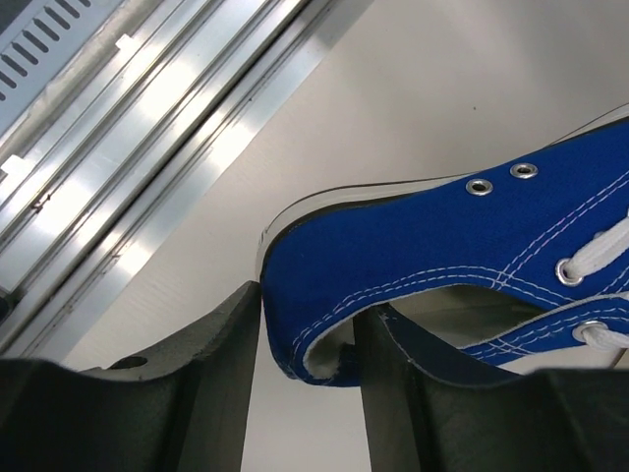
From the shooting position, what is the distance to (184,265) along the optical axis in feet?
1.02

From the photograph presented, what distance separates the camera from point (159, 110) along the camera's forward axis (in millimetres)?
289

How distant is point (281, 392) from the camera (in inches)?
13.55

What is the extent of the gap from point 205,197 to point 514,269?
0.793ft

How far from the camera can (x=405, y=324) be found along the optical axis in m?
0.10

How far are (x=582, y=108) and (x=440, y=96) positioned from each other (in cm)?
15.6

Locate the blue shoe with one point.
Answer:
[442, 246]

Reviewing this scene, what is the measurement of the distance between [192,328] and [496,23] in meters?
0.38

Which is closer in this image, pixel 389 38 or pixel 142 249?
pixel 142 249

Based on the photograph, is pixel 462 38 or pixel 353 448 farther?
pixel 353 448

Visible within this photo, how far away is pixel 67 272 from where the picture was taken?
291 millimetres

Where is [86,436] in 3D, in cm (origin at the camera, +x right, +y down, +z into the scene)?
(-2.3, 2.0, 3.8)

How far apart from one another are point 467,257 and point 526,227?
0.02 m

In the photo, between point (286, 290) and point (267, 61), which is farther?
point (267, 61)

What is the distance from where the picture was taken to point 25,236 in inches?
11.02

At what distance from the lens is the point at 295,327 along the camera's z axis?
13.4cm

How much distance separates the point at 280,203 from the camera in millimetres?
320

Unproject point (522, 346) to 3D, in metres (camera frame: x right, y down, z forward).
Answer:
(0.069, 0.036, 0.127)
